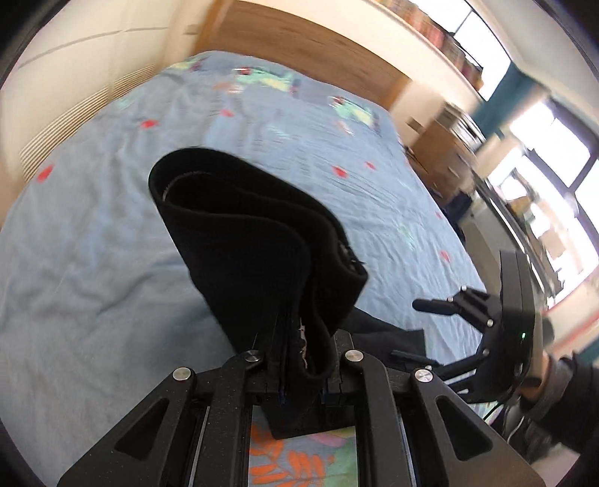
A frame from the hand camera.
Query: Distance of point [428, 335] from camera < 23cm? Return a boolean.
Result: false
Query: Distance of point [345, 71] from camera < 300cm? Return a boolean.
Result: true
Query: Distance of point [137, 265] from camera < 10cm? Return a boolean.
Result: false
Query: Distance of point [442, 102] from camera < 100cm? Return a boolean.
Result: false
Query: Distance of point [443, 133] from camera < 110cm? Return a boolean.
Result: false
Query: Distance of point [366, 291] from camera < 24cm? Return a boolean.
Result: false
